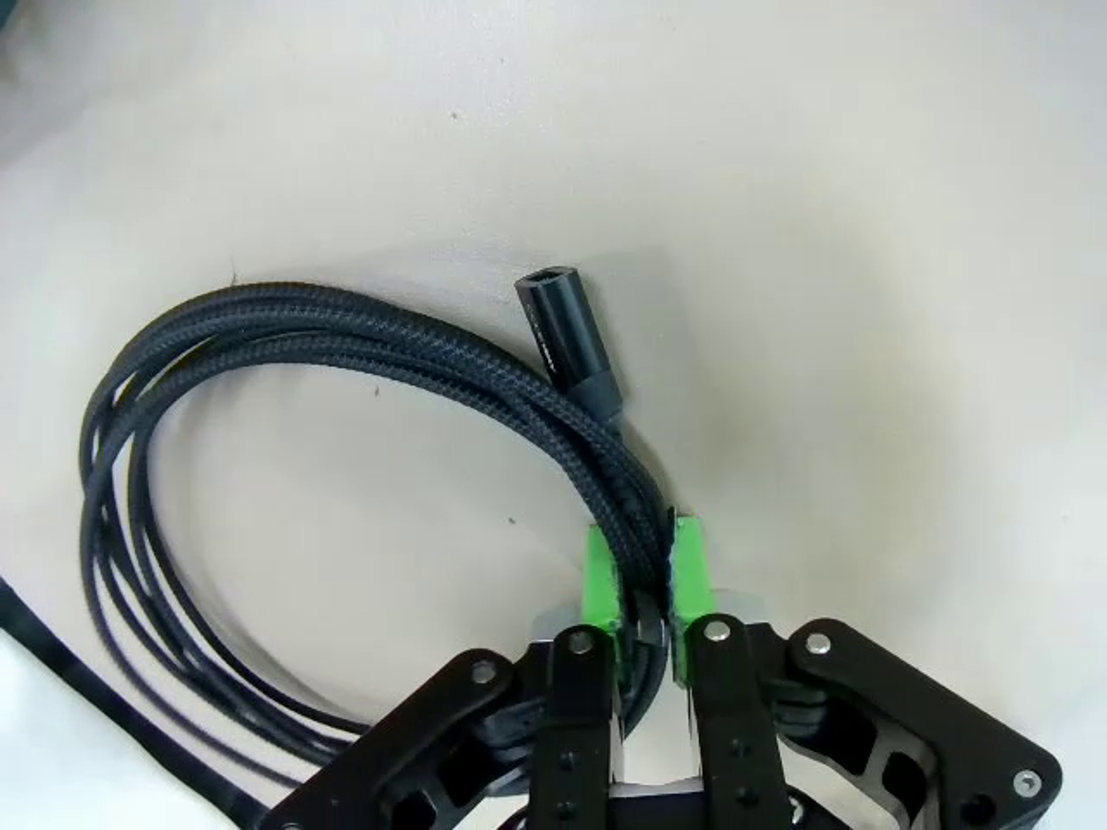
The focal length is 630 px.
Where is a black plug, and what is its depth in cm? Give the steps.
Position in the image: (550, 294)
Opposite edges: (543, 271), (595, 418)
Apparent size = √((595 - 543)² + (418 - 271)²) = 156 px
Actual size ≈ 3.2 cm
Depth = focal length · actual size / apparent size = 630 · 3.2 / 156 = 12.9 cm
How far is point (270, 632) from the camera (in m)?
0.181
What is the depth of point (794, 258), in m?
0.123
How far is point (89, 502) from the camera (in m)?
0.152
